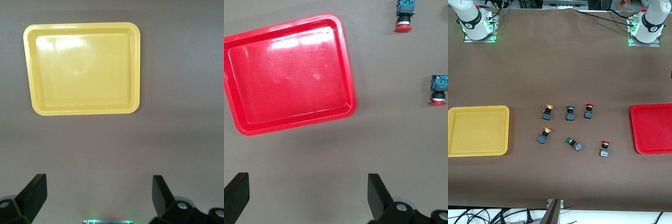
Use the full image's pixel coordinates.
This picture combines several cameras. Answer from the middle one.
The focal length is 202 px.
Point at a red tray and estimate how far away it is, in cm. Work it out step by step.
Pixel: (283, 73)
Edge pixels: (275, 25), (295, 126)
Size in pixels = √((295 − 275)² + (126 − 25)²) = 103 px
True size ≈ 26.2 cm
Distance from the camera = focal length × true size / size in pixels = 202 × 26.2 / 103 = 51.4 cm
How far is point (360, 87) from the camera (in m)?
0.541
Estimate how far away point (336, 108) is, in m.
0.552
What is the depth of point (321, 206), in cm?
61.8
